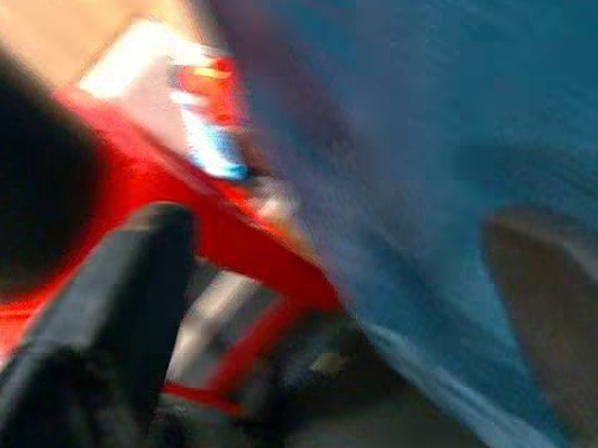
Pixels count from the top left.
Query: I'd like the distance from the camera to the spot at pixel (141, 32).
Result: About 855 millimetres from the camera.
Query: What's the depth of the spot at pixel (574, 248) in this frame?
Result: Around 73 millimetres.
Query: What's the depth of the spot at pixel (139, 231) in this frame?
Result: Looks like 76 millimetres.
